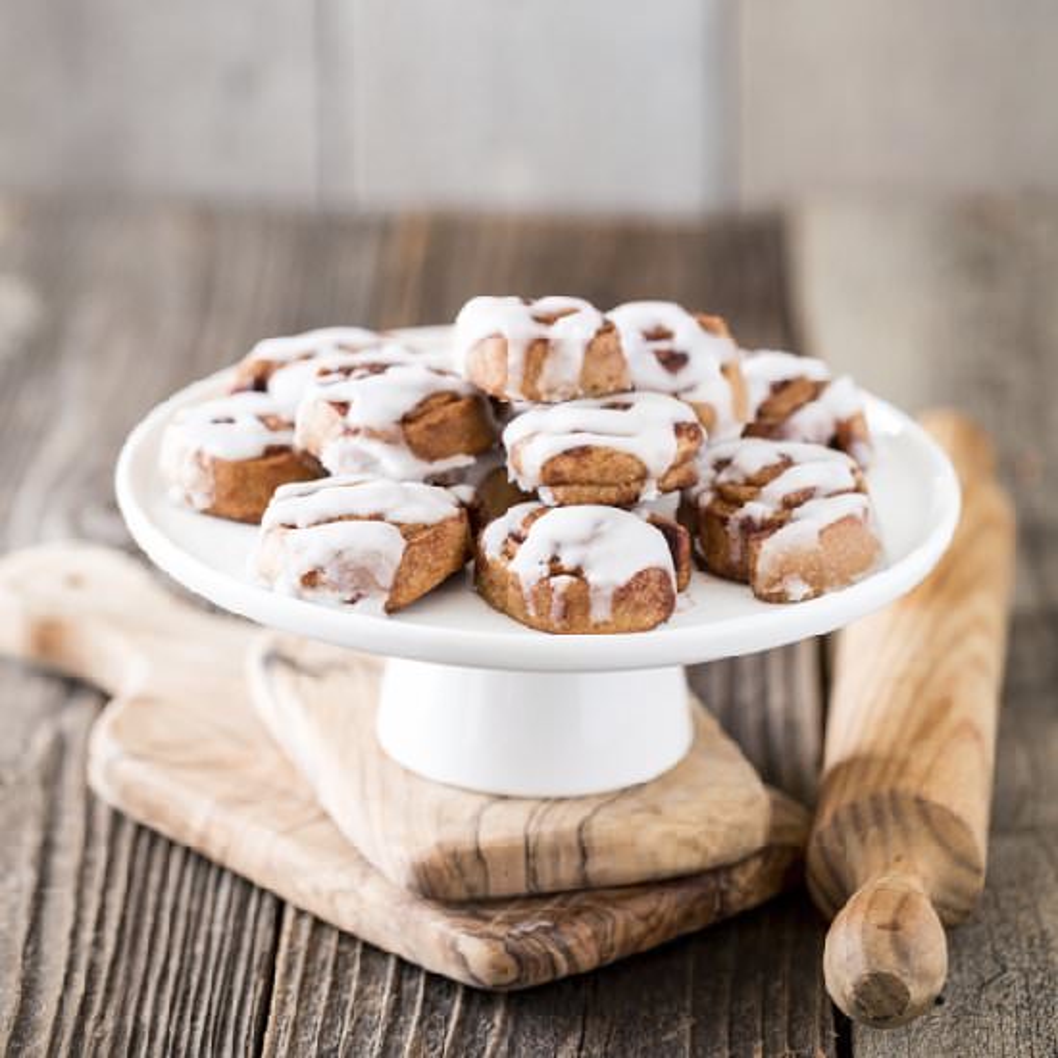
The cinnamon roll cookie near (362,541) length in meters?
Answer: 0.065
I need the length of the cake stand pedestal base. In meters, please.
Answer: 0.105
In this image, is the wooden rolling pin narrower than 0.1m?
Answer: yes
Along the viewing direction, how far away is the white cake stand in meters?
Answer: 0.990
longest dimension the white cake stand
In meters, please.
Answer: 0.260
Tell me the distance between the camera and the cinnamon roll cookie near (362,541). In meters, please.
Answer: 0.919
